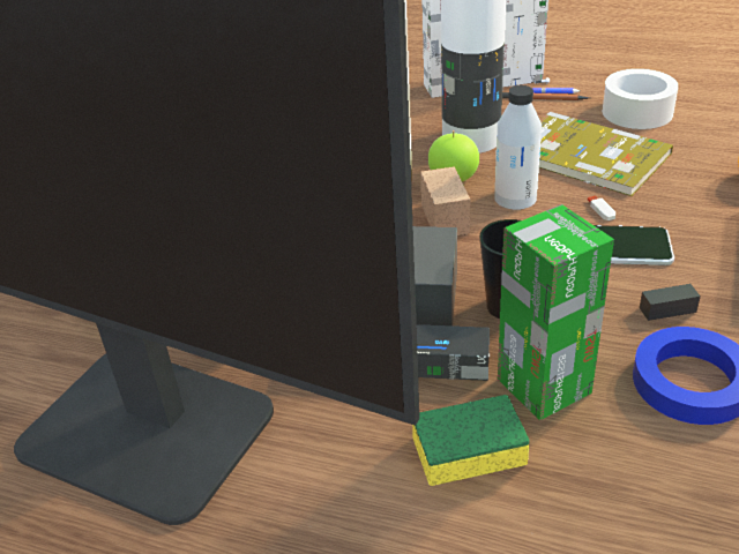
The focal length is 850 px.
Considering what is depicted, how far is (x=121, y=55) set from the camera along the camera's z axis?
1.835 feet

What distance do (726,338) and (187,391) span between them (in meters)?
0.560

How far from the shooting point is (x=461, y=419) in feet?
2.610

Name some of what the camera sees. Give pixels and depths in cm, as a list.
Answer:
- box (552,308): 74.6 cm
- pen (552,96): 136.1 cm
- block (669,301): 92.7 cm

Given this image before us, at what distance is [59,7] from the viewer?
0.559m

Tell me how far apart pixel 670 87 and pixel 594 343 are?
0.626 meters

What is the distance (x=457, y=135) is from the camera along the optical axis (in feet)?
3.812

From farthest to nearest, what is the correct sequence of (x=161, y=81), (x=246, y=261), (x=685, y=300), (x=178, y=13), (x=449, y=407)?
1. (x=685, y=300)
2. (x=449, y=407)
3. (x=246, y=261)
4. (x=161, y=81)
5. (x=178, y=13)

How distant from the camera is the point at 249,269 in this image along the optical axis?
2.061 feet

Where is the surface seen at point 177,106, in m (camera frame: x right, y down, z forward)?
(-0.128, -0.113, 0.564)

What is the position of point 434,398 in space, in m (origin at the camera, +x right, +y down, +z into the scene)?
(0.067, 0.124, 0.866)

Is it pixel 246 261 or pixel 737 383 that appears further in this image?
pixel 737 383

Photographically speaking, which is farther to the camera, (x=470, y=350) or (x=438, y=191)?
(x=438, y=191)

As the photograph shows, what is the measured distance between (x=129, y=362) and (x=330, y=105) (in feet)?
1.327

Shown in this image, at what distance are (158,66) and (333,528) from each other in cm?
42.4

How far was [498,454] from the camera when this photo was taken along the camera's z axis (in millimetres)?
771

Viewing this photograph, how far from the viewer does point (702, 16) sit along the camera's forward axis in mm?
1595

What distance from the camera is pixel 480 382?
0.880 m
